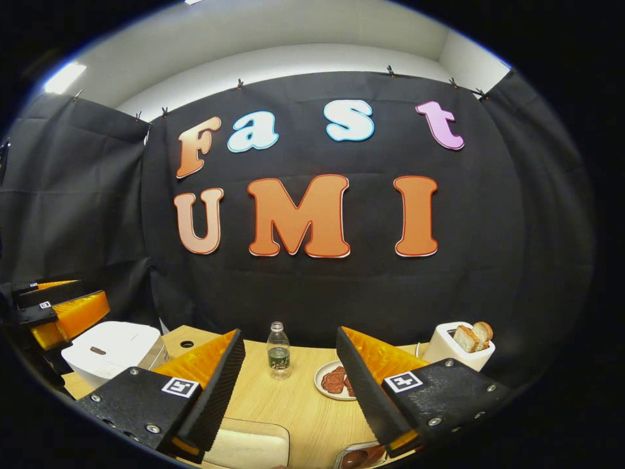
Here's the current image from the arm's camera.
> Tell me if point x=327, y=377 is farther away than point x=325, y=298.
Nope.
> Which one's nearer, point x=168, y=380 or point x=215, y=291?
Point x=168, y=380, by the look of it.
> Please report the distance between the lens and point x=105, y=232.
Maybe 627 mm.
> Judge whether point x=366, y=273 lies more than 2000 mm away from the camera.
Nope.
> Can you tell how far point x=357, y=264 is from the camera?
About 672 mm from the camera.
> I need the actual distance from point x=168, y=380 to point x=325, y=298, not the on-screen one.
Just about 672 mm.
